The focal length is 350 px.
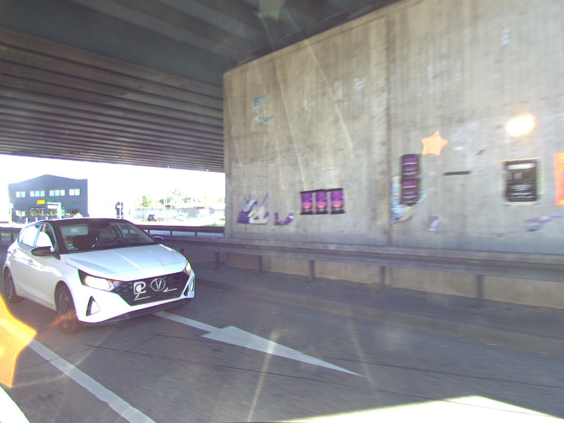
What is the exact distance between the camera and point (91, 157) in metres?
21.3

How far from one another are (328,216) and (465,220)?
232 centimetres

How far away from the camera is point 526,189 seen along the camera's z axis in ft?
16.1

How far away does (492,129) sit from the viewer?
5140 mm

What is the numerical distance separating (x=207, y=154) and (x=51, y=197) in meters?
53.5

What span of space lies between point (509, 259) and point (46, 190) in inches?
2824

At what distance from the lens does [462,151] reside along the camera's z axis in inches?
213

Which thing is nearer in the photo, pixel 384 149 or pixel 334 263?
pixel 384 149

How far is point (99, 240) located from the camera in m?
6.32

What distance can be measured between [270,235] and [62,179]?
2549 inches

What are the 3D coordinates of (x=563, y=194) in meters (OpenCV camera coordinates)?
(3.60, -0.21, 4.66)

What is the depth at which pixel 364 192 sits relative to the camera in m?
6.31

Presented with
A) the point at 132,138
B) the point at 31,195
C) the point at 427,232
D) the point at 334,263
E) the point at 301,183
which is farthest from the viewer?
the point at 31,195

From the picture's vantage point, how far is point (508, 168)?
504 centimetres

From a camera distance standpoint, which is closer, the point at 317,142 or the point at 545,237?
the point at 545,237

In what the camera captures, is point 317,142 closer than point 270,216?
Yes

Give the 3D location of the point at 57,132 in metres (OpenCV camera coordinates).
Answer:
(-9.84, -3.36, 14.96)

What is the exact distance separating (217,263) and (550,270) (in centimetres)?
678

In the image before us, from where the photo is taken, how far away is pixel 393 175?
19.6 ft

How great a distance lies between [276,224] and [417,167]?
3071mm

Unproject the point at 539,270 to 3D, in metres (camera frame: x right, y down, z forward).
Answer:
(2.90, 0.65, 4.09)

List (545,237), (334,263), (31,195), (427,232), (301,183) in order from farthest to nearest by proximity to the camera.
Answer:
(31,195) → (301,183) → (334,263) → (427,232) → (545,237)

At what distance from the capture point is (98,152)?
1971cm
